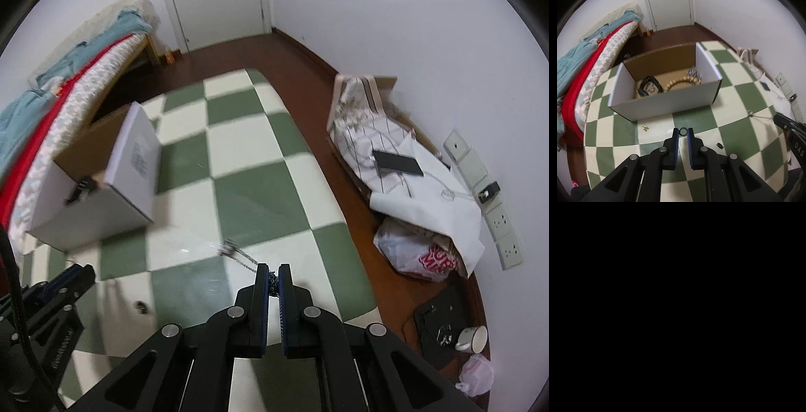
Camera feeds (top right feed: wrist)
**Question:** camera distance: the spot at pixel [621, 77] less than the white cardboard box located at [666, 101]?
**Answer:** No.

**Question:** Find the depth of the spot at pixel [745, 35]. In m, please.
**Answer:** 0.610

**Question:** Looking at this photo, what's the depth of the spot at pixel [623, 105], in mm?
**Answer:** 126

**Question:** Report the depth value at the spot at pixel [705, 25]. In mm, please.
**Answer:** 1297

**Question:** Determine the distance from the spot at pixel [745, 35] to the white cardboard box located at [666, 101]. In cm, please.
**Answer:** 108.4

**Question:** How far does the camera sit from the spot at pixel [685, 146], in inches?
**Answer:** 6.1

